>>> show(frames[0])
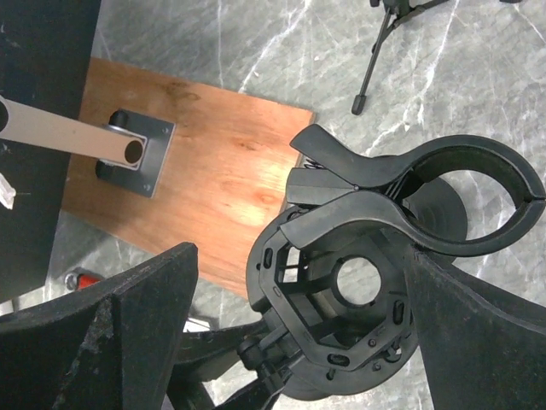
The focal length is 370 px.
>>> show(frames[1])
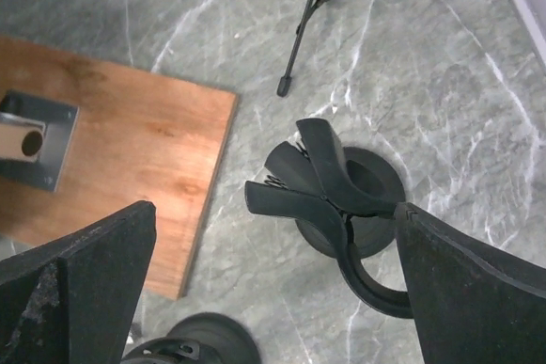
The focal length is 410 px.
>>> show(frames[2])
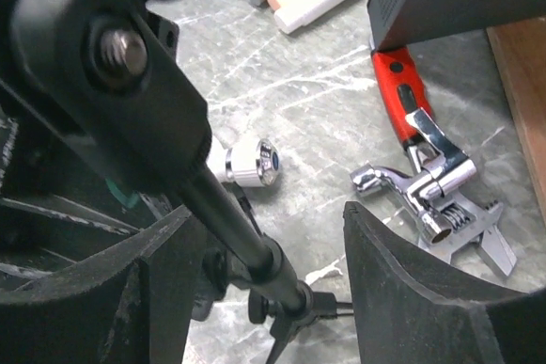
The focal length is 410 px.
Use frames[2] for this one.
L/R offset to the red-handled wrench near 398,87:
10.0 centimetres right
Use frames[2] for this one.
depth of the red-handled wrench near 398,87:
35.5 centimetres
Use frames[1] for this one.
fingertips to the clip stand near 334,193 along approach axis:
1.8 centimetres
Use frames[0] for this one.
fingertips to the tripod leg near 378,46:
28.6 centimetres
